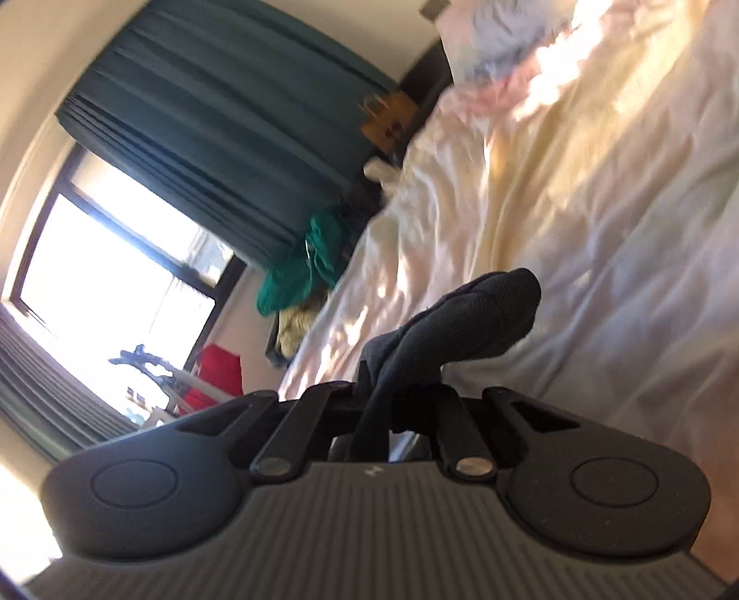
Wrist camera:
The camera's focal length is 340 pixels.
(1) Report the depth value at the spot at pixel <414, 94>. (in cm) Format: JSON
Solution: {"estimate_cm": 156.8}
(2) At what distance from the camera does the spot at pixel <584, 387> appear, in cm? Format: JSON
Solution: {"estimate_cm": 17.0}
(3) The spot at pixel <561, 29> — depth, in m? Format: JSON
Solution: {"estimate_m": 0.424}
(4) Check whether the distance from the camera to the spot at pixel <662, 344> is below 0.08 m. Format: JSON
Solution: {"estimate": false}
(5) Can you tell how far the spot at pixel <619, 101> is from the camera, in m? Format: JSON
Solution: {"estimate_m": 0.240}
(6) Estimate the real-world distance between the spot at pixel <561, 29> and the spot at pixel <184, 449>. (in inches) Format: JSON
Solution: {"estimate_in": 28.6}
